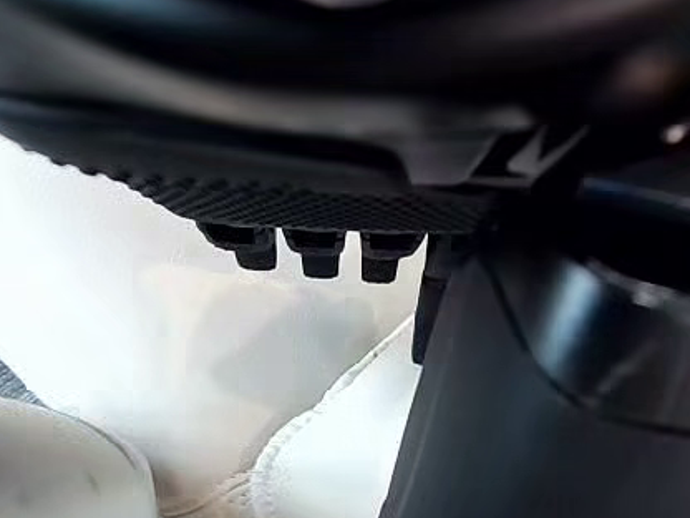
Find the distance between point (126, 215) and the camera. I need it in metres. roughly 0.200 metres
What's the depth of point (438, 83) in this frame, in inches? roughly 1.8 inches
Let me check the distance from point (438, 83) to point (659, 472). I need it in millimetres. roughly 43 millimetres
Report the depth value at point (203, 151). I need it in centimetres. roughly 5.5 centimetres
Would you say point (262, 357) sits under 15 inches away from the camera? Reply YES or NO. YES
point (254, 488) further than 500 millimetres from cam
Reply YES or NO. NO
